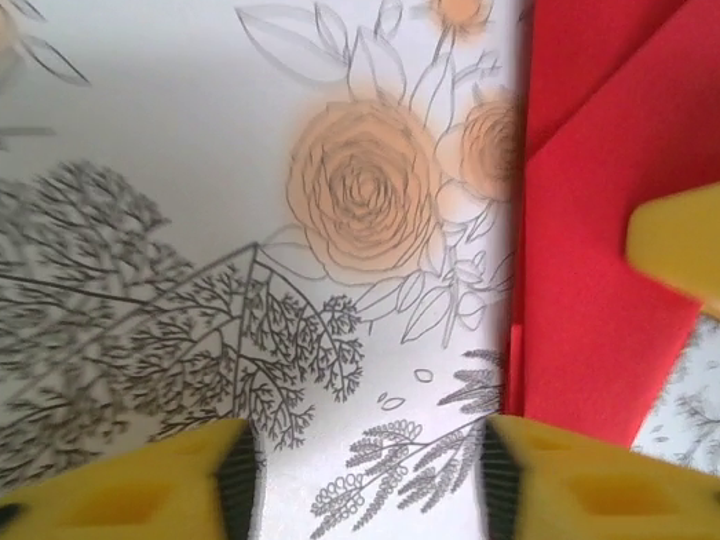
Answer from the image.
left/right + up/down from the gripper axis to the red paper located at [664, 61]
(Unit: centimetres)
Right: 7 centimetres, up: 6 centimetres

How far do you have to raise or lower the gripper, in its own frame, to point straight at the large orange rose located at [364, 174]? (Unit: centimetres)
Up: 3 centimetres

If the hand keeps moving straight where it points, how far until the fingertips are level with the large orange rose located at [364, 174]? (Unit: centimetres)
5 centimetres

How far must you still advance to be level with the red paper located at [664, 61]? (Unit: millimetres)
69 millimetres

